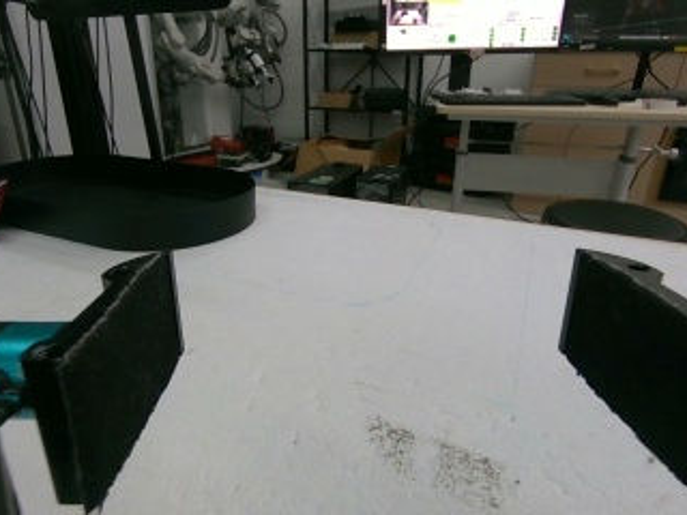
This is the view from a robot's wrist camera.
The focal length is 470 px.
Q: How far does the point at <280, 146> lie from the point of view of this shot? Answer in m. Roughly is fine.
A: 3.2 metres
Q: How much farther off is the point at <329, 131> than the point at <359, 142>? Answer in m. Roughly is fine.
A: 0.5 metres
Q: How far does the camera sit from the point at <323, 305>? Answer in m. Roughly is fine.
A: 0.3 metres
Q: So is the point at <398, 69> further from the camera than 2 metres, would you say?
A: yes
